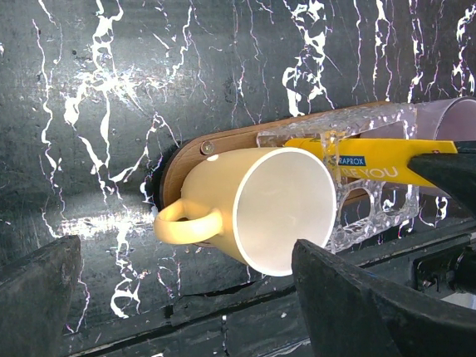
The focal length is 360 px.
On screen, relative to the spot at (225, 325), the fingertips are higher.
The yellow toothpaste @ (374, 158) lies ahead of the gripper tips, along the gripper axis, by 9.4 centimetres.
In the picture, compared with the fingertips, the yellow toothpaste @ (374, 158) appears higher.
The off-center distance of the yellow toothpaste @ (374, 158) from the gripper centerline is 12.5 centimetres to the right.
